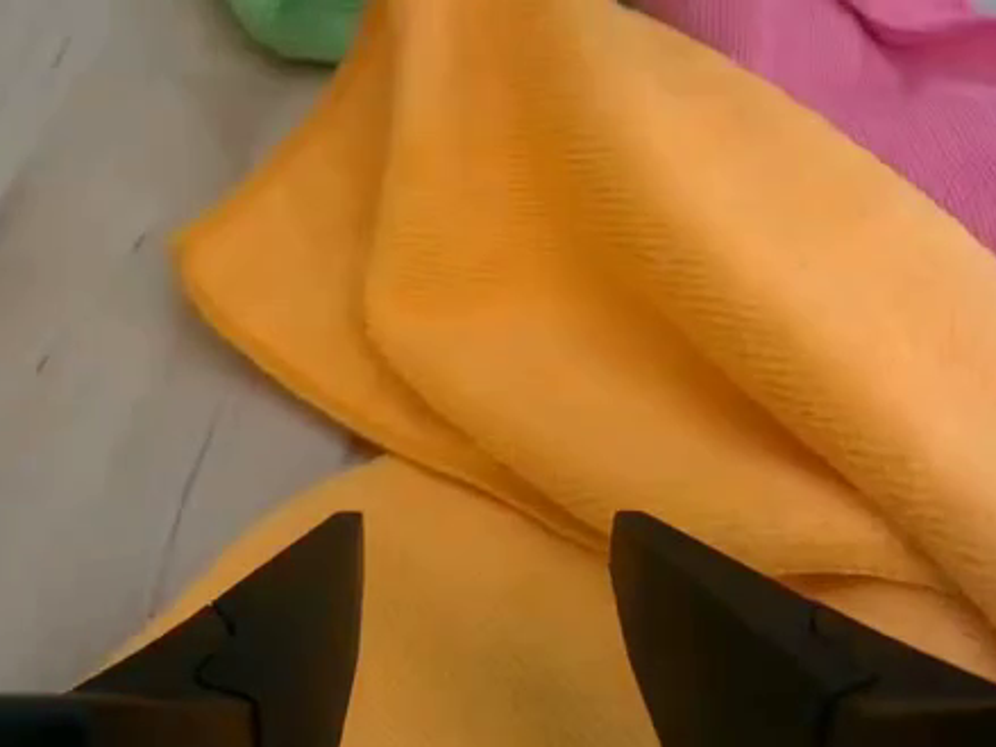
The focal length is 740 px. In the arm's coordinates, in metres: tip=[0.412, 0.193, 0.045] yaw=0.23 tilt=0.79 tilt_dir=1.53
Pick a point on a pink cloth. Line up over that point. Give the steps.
Pink cloth: pixel (938, 80)
Where the gripper would land: (424, 584)
Gap right in the image ≈ 0.177 m
Gap up in the image ≈ 0.175 m
Image right, in the arm's axes = (cos(yaw), sin(yaw)) = (cos(0.23), sin(0.23)) = (0.974, 0.228)
Image up, in the arm's axes = (-sin(yaw), cos(yaw)) = (-0.228, 0.974)
Move = gap right × image right + gap up × image up = 0.177 × (0.974, 0.228) + 0.175 × (-0.228, 0.974) = (0.132, 0.211) m
New position = tip + move = (0.412, 0.193) + (0.132, 0.211) = (0.544, 0.404) m
Length of the move = √(0.132² + 0.211²) = 0.249 m
Lined up before moving (within 0.02 m)? 0.249 ≥ 0.02, so no
